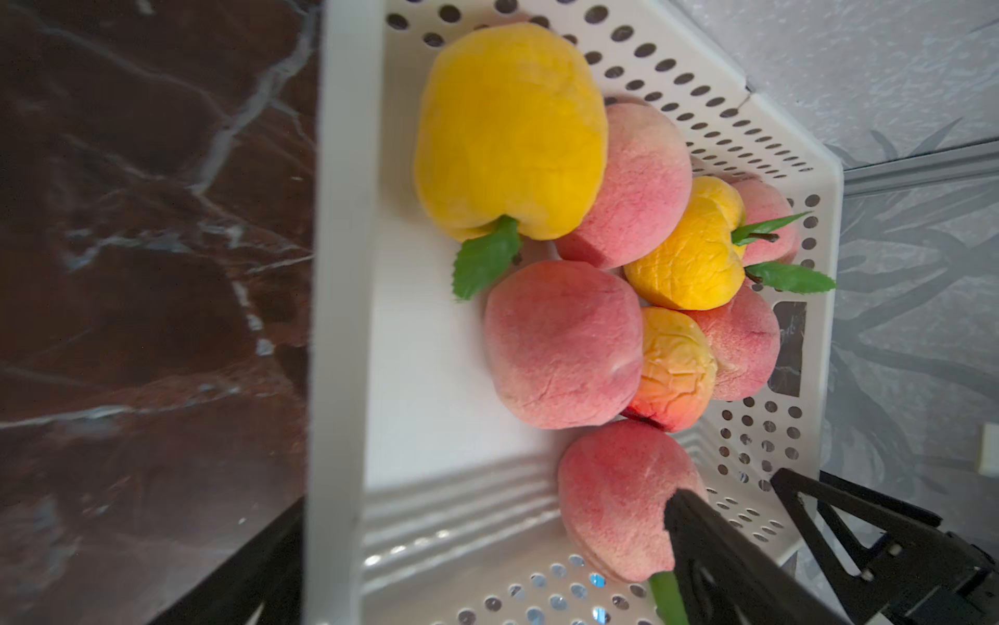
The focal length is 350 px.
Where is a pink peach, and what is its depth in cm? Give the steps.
Position in the image: (626, 467)
Edges: (568, 532), (695, 468)
Size in the image = sqrt((695 - 568)**2 + (532 - 468)**2) = 142 px
Actual size ~ 7.5 cm
Distance from the camera = focal length * actual size / size in the image = 350 * 7.5 / 142 = 18.5 cm
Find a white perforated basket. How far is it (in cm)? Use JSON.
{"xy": [463, 535], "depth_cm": 18.6}
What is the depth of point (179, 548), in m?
0.12
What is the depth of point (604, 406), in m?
0.15
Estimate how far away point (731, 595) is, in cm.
7.0
